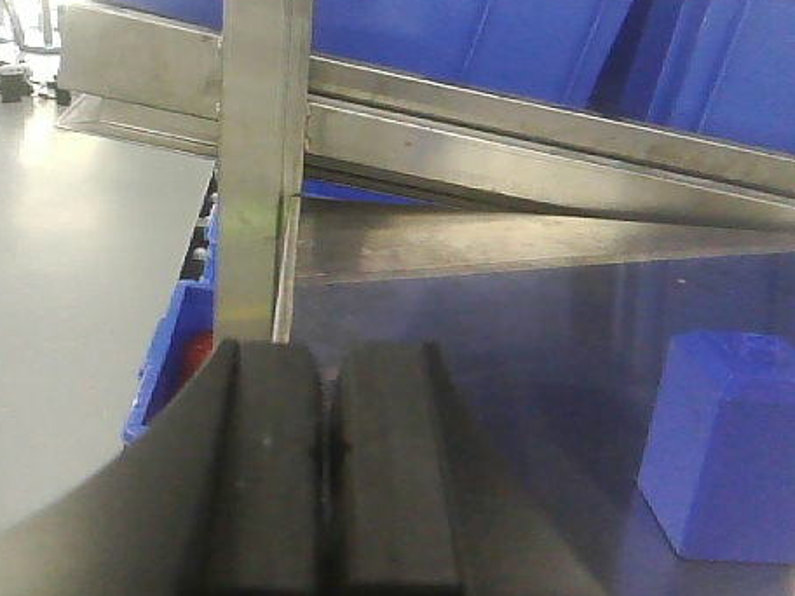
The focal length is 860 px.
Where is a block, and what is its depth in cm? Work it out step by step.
Pixel: (740, 445)
Edge pixels: (714, 560), (765, 335)
Span in the image = √((765 − 714)² + (560 − 335)²) = 231 px
Real span ≈ 8.3 cm
Distance from the camera = focal length × real span ÷ span in the image = 860 × 8.3 ÷ 231 = 30.9 cm
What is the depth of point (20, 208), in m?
2.387
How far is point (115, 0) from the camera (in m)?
0.699
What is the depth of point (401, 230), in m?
0.605
